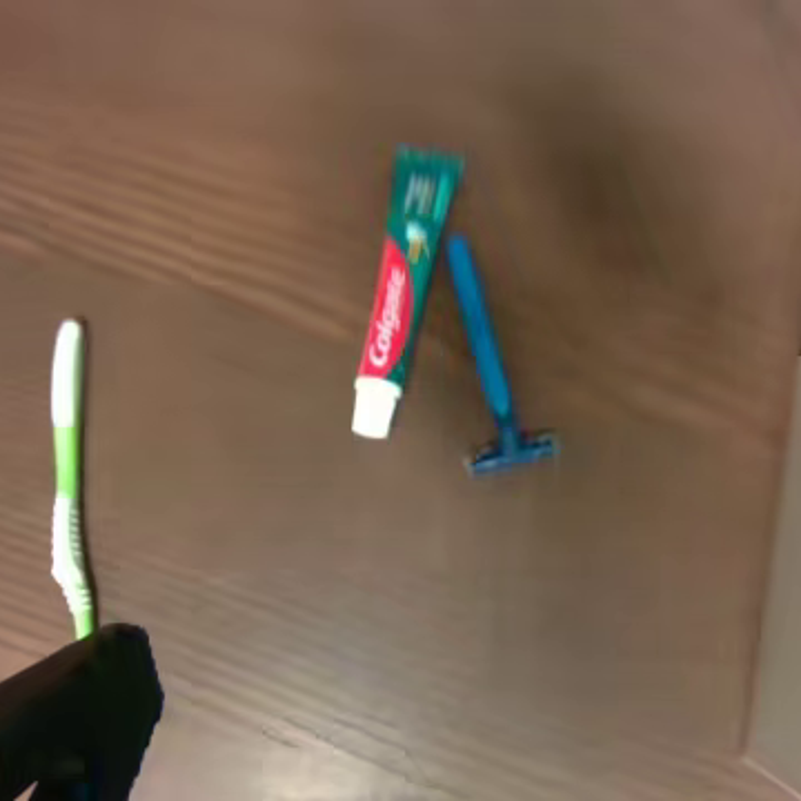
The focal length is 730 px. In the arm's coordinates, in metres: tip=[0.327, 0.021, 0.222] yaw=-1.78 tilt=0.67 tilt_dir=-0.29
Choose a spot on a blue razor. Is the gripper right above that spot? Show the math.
Blue razor: at (488, 366)
Spot straight below the gripper: (442, 586)
Gap right in the picture ≈ 0.017 m
Gap up in the picture ≈ 0.097 m
Picture right, in the arm's axes = (cos(yaw), sin(yaw)) = (cos(-1.78), sin(-1.78)) = (-0.208, -0.978)
Picture up, in the arm's axes = (-sin(yaw), cos(yaw)) = (0.978, -0.208)
Move = gap right * picture right + gap up * picture up = 0.017 * (-0.208, -0.978) + 0.097 * (0.978, -0.208) = (0.091, -0.037) m
Target = tip + move = (0.327, 0.021) + (0.091, -0.037) = (0.418, -0.016) m
Distance to move = sqrt(0.091^2 + (-0.037)^2) = 0.098 m
Lined up (within 0.02 m)? 0.098 >= 0.02, so no
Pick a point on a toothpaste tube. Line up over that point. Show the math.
Toothpaste tube: at (388, 290)
Spot straight below the gripper: (442, 586)
Gap right in the picture ≈ -0.029 m
Gap up in the picture ≈ 0.130 m
Picture right, in the arm's axes = (cos(yaw), sin(yaw)) = (cos(-1.78), sin(-1.78)) = (-0.208, -0.978)
Picture up, in the arm's axes = (-sin(yaw), cos(yaw)) = (0.978, -0.208)
Move = gap right * picture right + gap up * picture up = -0.029 * (-0.208, -0.978) + 0.130 * (0.978, -0.208) = (0.133, 0.001) m
Target = tip + move = (0.327, 0.021) + (0.133, 0.001) = (0.460, 0.022) m
Distance to move = sqrt(0.133^2 + 0.001^2) = 0.133 m
Lined up already (within 0.02 m)? 0.133 >= 0.02, so no
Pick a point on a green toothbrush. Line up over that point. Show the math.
Green toothbrush: at (72, 481)
Spot straight below the gripper: (442, 586)
Gap right in the picture ≈ -0.166 m
Gap up in the picture ≈ 0.042 m
Picture right, in the arm's axes = (cos(yaw), sin(yaw)) = (cos(-1.78), sin(-1.78)) = (-0.208, -0.978)
Picture up, in the arm's axes = (-sin(yaw), cos(yaw)) = (0.978, -0.208)
Move = gap right * picture right + gap up * picture up = -0.166 * (-0.208, -0.978) + 0.042 * (0.978, -0.208) = (0.076, 0.154) m
Target = tip + move = (0.327, 0.021) + (0.076, 0.154) = (0.403, 0.175) m
Distance to move = sqrt(0.076^2 + 0.154^2) = 0.172 m
Lined up already (within 0.02 m)? 0.172 >= 0.02, so no
